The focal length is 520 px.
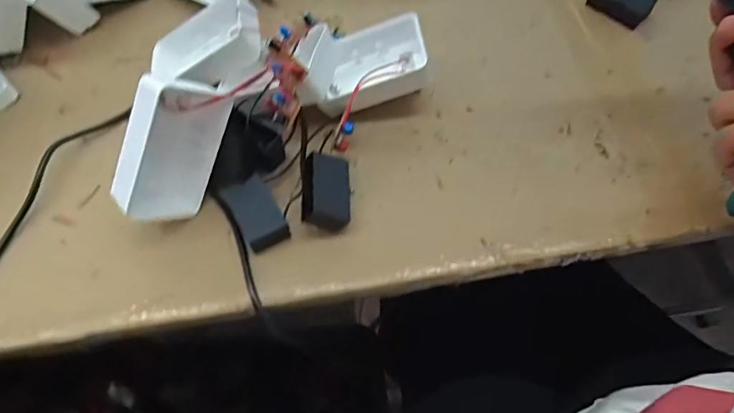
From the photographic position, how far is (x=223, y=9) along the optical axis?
0.397 m

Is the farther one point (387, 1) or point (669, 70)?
point (387, 1)

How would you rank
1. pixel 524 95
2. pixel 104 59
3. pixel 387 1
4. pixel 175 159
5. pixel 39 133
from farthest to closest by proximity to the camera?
pixel 524 95
pixel 387 1
pixel 104 59
pixel 39 133
pixel 175 159

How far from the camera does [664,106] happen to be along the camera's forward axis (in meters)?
0.426

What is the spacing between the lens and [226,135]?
1.145 feet

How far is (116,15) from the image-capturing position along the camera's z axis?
0.464 metres

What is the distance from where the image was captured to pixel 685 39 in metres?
0.453

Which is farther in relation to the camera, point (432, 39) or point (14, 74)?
point (432, 39)

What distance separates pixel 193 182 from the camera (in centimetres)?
35.6

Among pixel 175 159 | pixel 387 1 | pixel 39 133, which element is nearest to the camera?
pixel 175 159

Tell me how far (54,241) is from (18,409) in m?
0.290

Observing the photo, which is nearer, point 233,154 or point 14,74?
point 233,154

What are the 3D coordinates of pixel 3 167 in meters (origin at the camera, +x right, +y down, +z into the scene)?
(-0.268, -0.029, 0.385)

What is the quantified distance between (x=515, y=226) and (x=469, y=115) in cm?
9.5

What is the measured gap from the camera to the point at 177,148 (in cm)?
34.2

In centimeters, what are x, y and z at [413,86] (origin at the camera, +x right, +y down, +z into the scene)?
(3.4, -8.9, 38.5)

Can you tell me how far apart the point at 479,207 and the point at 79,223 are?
28.4cm

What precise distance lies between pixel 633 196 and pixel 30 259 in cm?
41.9

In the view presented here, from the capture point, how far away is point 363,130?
15.83 inches

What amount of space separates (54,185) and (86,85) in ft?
0.321

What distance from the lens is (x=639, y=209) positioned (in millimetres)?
376

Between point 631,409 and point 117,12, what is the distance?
1.733 feet

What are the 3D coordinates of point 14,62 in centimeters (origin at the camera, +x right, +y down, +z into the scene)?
(-29.4, -12.1, 43.5)
